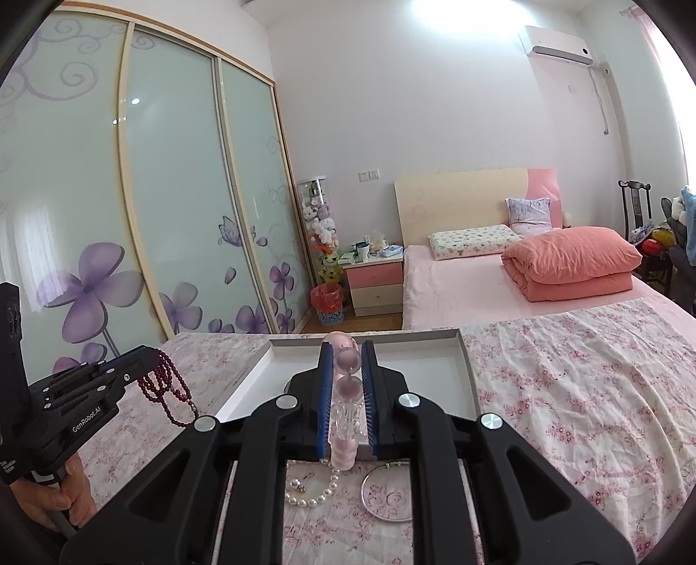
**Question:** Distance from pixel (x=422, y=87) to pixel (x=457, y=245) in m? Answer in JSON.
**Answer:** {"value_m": 1.41}

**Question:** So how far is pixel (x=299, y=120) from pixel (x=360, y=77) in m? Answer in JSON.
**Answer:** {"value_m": 0.69}

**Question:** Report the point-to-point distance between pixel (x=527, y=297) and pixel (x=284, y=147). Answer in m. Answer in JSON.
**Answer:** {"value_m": 2.20}

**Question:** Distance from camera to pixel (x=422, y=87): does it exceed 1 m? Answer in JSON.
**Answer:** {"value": true}

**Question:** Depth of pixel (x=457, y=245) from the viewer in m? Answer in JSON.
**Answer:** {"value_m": 1.70}

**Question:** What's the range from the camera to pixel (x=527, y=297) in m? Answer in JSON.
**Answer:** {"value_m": 1.02}

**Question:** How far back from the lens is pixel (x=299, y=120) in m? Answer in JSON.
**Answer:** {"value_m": 2.09}

